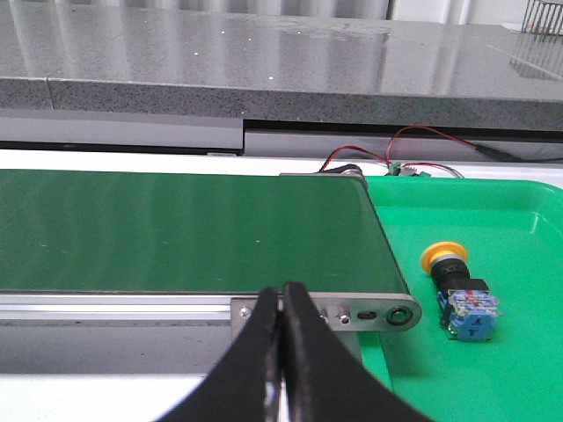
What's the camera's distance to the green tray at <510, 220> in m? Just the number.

0.441

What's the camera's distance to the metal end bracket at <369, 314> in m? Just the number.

0.256

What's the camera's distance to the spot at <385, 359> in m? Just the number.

0.266

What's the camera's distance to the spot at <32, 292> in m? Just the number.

0.249

